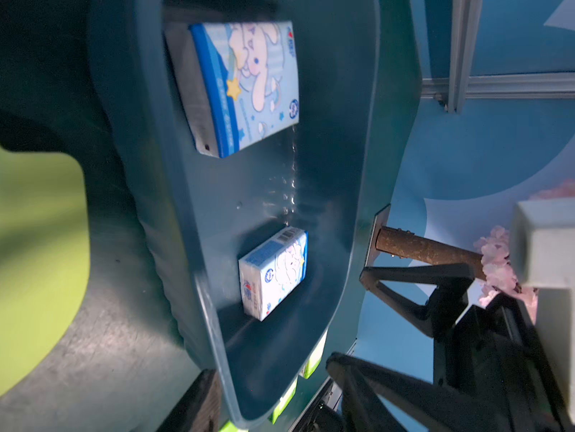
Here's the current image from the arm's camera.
How far into the scene is point 83,198, counting from the camera? Give it in cm. Just the number.
9.9
Point 81,146 — depth? Give it in cm. Just the number.
10.1
Check if point 81,268 is closer to camera than point 306,153.
yes
Is point 281,108 farther from the camera than point 55,50, or is it the other way around?
point 281,108
